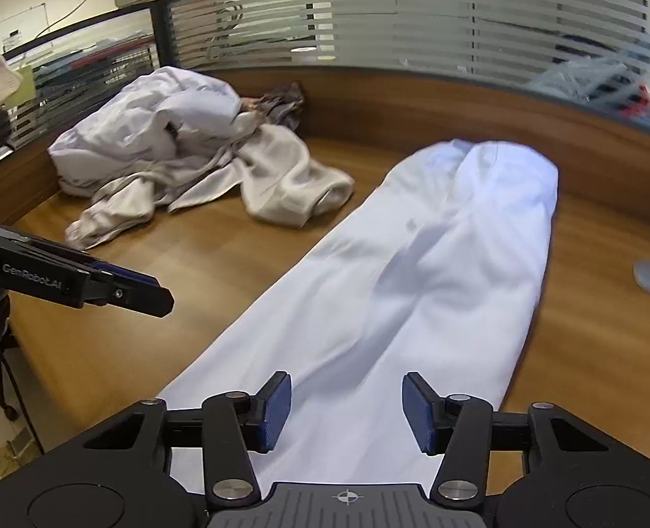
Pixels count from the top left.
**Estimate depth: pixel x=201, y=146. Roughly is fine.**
59 centimetres

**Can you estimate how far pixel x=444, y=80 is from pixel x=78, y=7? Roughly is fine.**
405 centimetres

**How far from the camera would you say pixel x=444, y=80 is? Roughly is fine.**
51 centimetres

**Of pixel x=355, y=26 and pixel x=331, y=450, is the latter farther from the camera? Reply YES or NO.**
NO

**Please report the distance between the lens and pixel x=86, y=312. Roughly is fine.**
37 centimetres

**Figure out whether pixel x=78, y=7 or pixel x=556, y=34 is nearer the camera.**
pixel x=556, y=34

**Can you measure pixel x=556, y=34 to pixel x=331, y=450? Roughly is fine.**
55 centimetres

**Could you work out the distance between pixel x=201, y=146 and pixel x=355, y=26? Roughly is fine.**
32 centimetres

